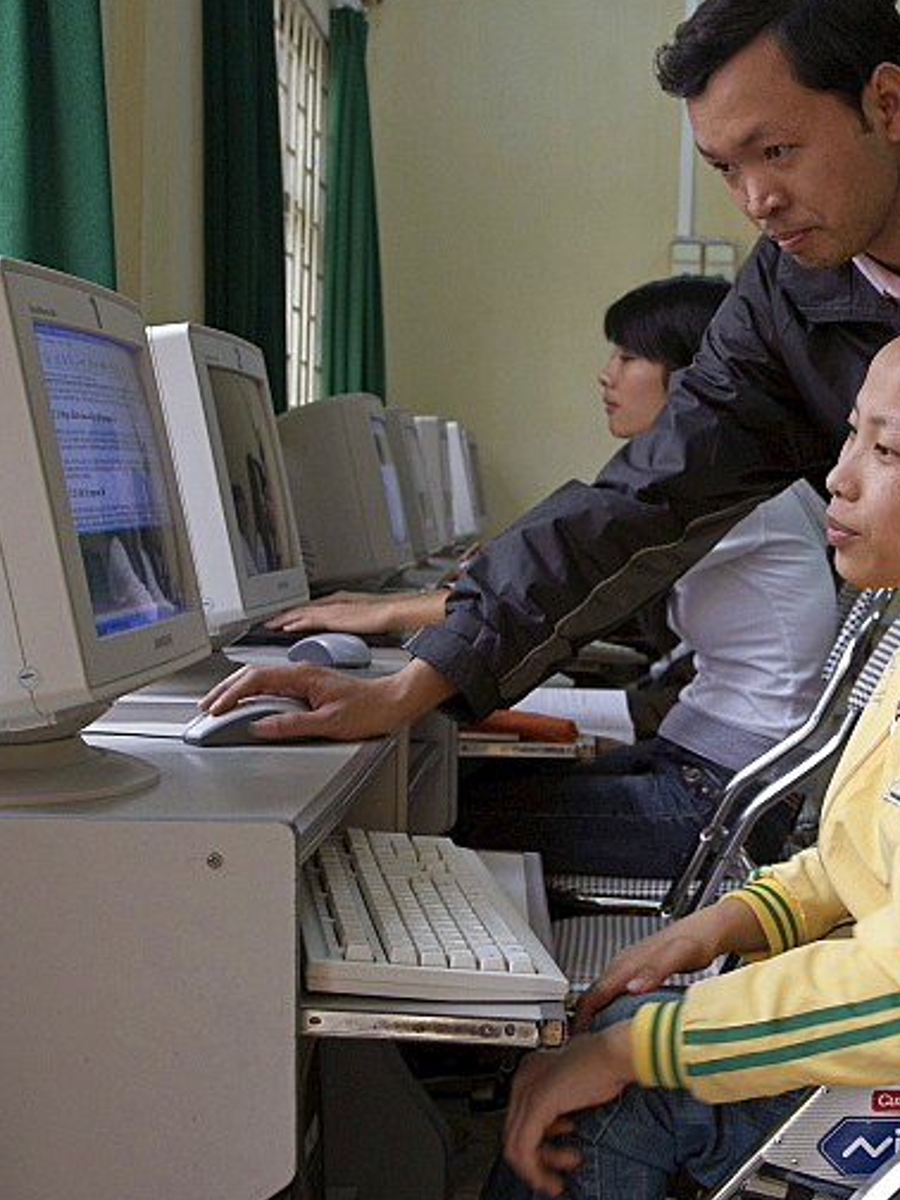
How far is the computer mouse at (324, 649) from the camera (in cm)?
201.6
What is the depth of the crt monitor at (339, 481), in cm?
304.1
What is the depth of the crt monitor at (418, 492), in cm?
392.8
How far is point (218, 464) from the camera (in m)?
2.109
